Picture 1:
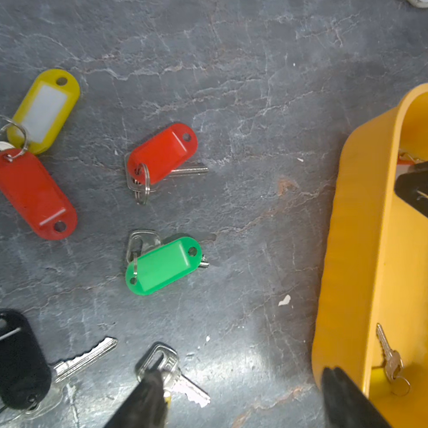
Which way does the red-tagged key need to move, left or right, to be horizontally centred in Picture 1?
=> Right.
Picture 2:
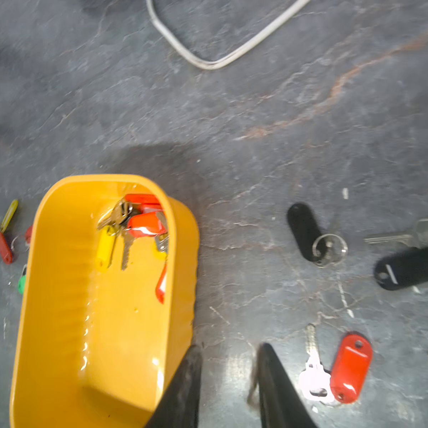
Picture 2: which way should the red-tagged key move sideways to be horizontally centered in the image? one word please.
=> Left.
